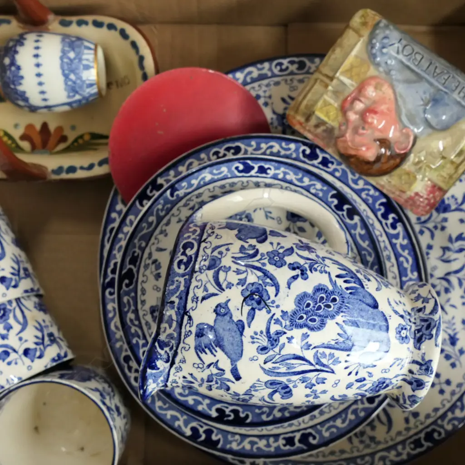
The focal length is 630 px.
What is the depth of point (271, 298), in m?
0.366
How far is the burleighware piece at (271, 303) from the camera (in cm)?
42.2
